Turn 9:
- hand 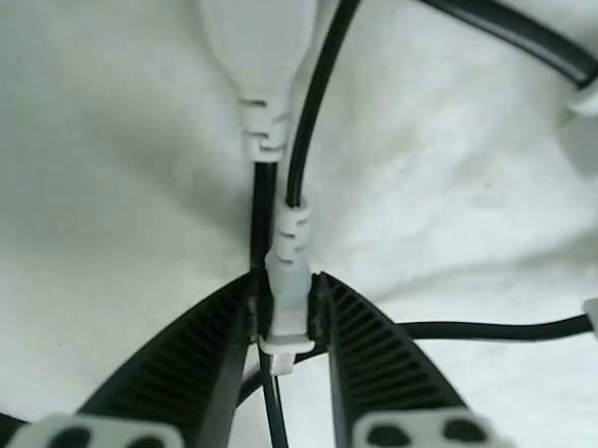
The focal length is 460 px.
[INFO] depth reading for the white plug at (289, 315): 0.122 metres
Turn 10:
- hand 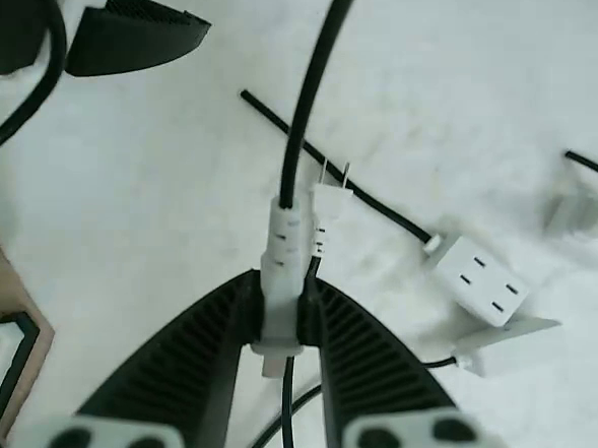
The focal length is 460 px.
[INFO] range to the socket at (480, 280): 0.244 metres
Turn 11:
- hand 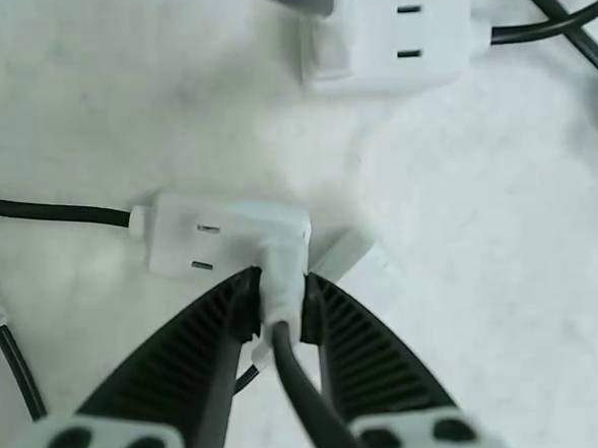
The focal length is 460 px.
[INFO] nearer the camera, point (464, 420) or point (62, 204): point (464, 420)
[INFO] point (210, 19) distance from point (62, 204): 0.079 metres
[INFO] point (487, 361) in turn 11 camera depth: 0.170 metres
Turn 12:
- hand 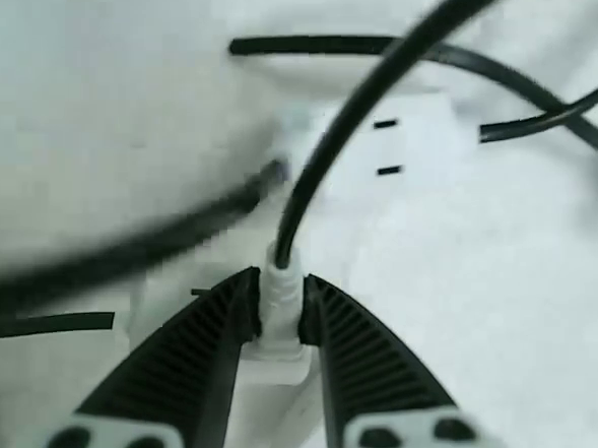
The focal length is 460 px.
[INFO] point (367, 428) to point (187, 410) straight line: 0.032 metres
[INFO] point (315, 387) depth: 0.156 metres
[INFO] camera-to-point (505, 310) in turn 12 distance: 0.154 metres
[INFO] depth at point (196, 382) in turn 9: 0.090 metres
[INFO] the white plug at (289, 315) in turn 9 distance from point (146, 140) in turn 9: 0.057 metres
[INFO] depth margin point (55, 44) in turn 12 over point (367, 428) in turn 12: 0.064 metres
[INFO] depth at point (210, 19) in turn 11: 0.147 metres
